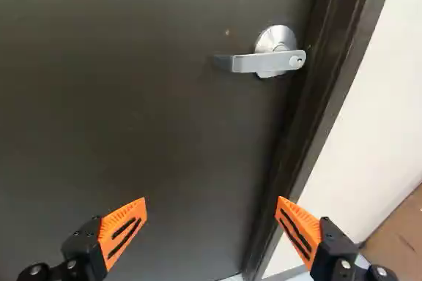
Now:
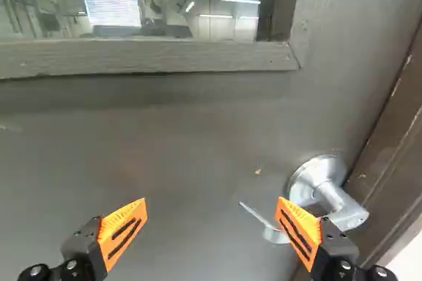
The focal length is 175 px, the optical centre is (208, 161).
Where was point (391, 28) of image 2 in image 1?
out of view
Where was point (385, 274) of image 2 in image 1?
on the gripper
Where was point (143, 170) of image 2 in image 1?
[140, 14]
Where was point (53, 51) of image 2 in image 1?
out of view
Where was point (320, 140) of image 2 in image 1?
[273, 7]
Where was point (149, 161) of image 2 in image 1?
[144, 4]
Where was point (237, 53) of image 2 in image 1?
out of view
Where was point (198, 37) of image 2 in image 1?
out of view
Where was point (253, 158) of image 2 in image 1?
[222, 16]
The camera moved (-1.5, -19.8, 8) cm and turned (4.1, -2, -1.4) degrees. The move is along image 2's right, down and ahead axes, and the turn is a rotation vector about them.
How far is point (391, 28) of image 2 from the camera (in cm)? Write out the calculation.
Same point in image 1: out of view, so can't triangulate
Depth: about 15.7 cm
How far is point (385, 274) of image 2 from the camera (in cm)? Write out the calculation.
Same point in image 1: it moves with the camera, so can't triangulate
Depth: about 9.5 cm
